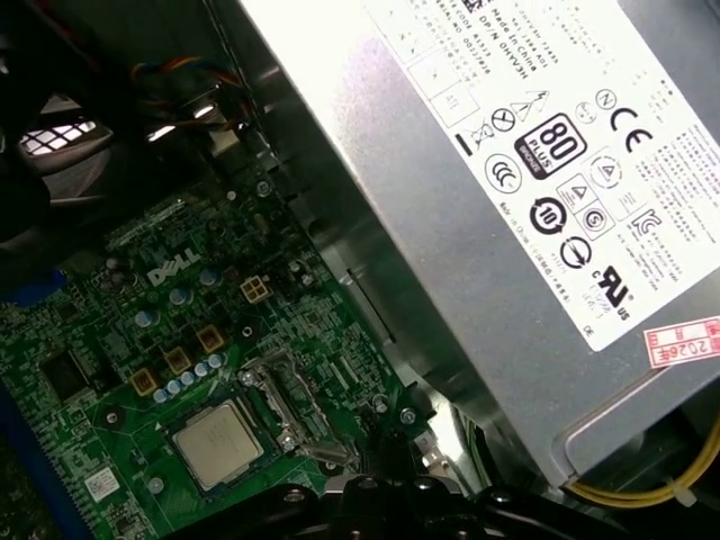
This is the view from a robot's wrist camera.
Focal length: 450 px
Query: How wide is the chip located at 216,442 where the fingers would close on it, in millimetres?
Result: 33 millimeters
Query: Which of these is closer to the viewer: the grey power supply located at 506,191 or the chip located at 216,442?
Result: The grey power supply
